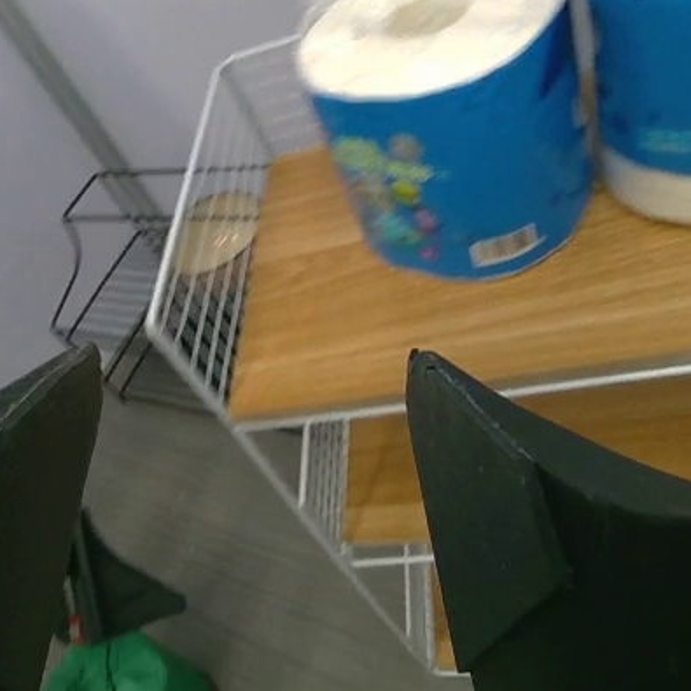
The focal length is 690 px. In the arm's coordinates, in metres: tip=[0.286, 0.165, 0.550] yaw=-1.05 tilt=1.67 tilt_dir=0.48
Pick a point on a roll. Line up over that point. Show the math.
Roll: pixel (439, 72)
Spot straight below the gripper: (403, 578)
Offset right in the picture ~ 0.060 m
Offset up in the picture ~ 0.114 m
Picture right, in the arm's axes = (cos(yaw), sin(yaw)) = (cos(-1.05), sin(-1.05)) = (0.498, -0.867)
Picture up, in the arm's axes = (-sin(yaw), cos(yaw)) = (0.867, 0.498)
Move = offset right * picture right + offset up * picture up = 0.060 * (0.498, -0.867) + 0.114 * (0.867, 0.498) = (0.129, 0.005) m
Goal = tip + move = (0.286, 0.165) + (0.129, 0.005) = (0.415, 0.170) m
Distance to move = sqrt(0.129**2 + 0.005**2) = 0.129 m
Lined up to begin with (within 0.02 m)? 0.129 >= 0.02, so no
